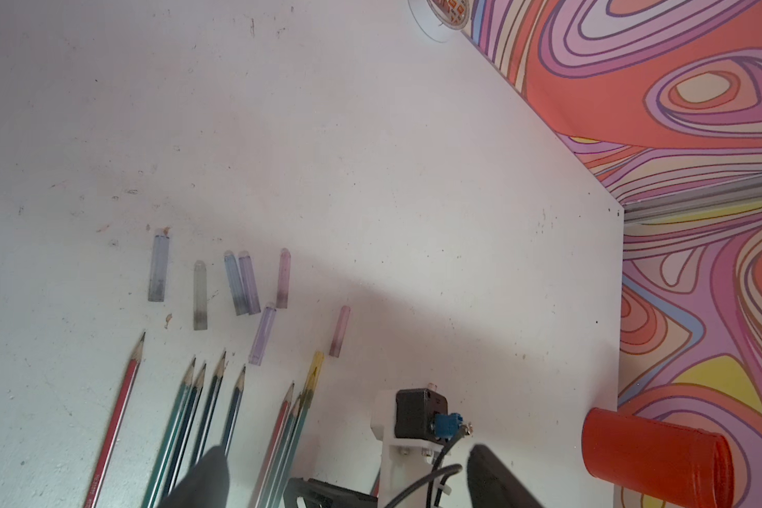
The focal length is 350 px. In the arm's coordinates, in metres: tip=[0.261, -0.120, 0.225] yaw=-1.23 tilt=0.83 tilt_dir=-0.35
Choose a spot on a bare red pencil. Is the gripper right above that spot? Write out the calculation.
Bare red pencil: pixel (136, 353)
Spot straight below the gripper: (191, 373)
Offset right in the image: about -0.037 m
Offset up in the image: about 0.016 m
Image right, in the arm's axes = (cos(yaw), sin(yaw)) = (cos(-1.23), sin(-1.23)) = (0.334, -0.942)
Image up, in the arm's axes = (-sin(yaw), cos(yaw)) = (0.942, 0.334)
Move = offset right * image right + offset up * image up = -0.037 * (0.334, -0.942) + 0.016 * (0.942, 0.334) = (0.003, 0.040) m
New position = tip + move = (0.261, -0.120) + (0.003, 0.040) = (0.264, -0.080) m
Length of the move = sqrt(0.003^2 + 0.040^2) = 0.040 m
Lined up (within 0.02 m)? 0.040 >= 0.02, so no
